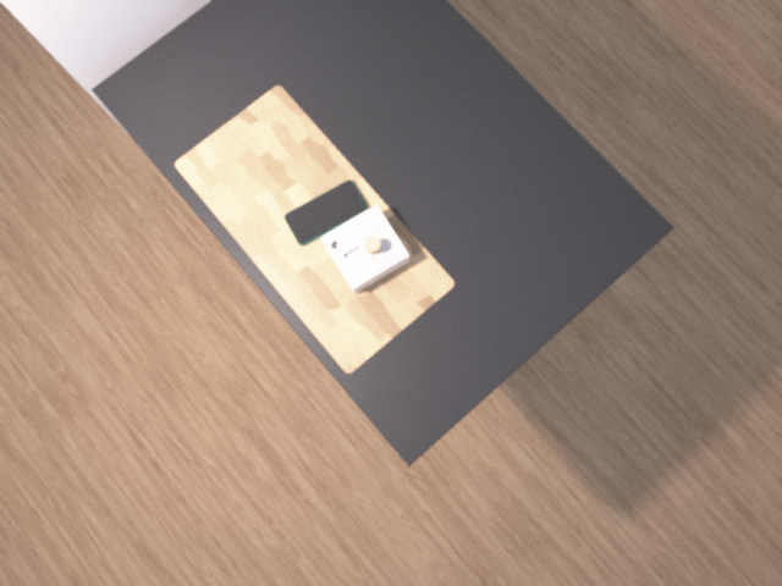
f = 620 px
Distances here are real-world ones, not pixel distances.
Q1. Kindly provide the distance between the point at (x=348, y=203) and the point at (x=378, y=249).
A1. ~13 cm

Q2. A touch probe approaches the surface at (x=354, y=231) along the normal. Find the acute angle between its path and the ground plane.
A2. ~90°

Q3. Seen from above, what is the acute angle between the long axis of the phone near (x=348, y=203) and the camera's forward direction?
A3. ~62°

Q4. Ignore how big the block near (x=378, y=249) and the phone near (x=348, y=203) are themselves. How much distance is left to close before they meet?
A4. ~1 cm

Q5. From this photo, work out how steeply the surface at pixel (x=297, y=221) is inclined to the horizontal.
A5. ~0°

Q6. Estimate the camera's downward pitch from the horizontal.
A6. ~79°

